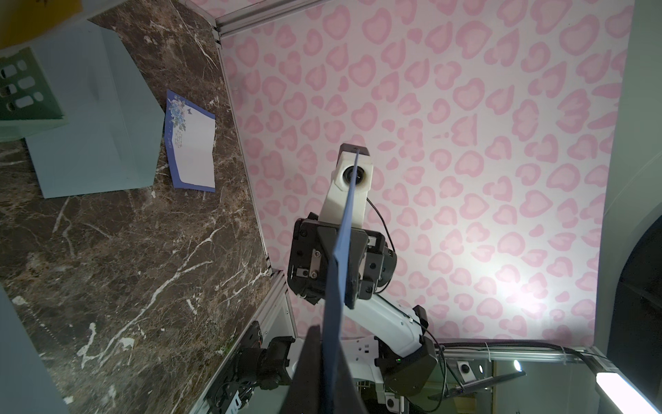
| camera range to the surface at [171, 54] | 0.450 m |
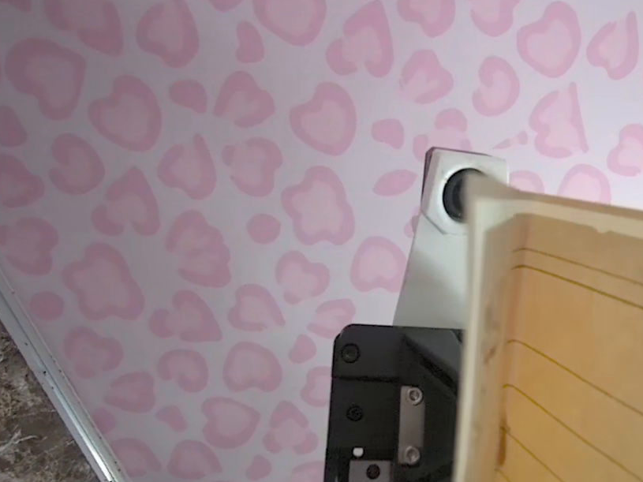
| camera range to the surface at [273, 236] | 0.662 m |
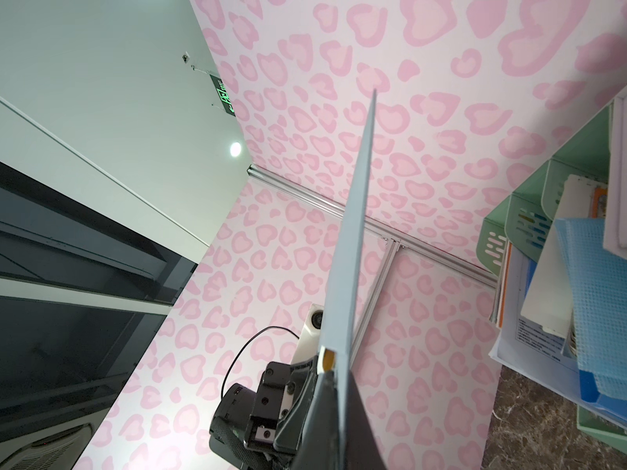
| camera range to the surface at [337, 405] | 0.074 m |
